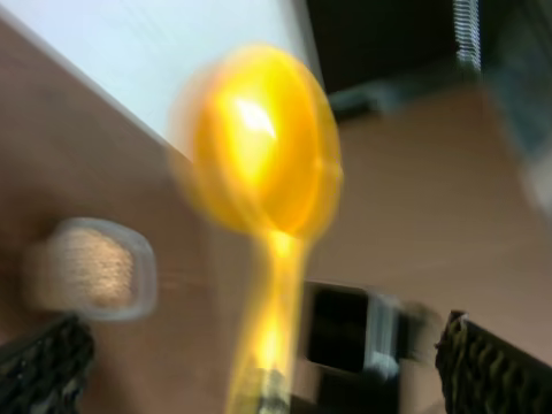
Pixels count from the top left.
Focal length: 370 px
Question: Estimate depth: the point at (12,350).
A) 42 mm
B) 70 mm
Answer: B)

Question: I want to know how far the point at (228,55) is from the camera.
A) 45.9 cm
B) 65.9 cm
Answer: B)

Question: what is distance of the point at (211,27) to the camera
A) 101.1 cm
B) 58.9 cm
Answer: B)

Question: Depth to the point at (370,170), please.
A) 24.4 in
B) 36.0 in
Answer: B)

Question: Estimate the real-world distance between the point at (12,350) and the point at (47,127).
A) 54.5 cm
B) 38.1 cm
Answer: A)

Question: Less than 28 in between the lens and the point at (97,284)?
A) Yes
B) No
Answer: A)

